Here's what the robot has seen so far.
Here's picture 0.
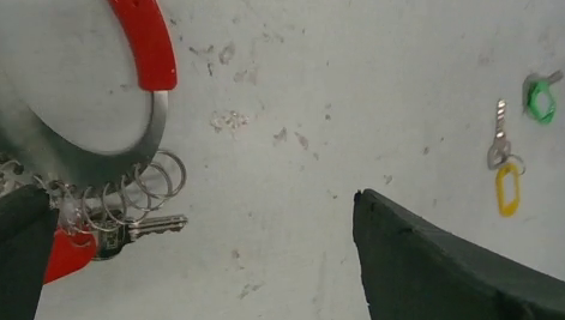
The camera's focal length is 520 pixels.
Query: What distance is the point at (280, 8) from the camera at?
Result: 25.7 centimetres
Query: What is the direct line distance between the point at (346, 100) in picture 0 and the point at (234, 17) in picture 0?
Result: 8.9 centimetres
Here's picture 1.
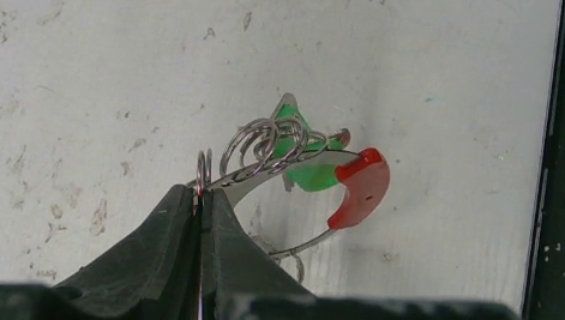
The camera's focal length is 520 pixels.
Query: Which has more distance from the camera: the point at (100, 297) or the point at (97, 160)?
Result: The point at (97, 160)
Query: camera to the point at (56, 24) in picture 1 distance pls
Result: 33.6 centimetres
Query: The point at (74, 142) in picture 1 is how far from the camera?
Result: 31.8 centimetres
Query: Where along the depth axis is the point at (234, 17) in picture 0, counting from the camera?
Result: 24.2 centimetres
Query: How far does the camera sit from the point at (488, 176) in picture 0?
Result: 41.1 centimetres
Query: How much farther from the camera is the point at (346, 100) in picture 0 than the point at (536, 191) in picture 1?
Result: 5.0 centimetres
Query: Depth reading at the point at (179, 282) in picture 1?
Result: 9.6 centimetres
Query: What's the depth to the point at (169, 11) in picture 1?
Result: 31.4 centimetres
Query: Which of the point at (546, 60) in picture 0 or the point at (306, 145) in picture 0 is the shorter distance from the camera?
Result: The point at (306, 145) in picture 0
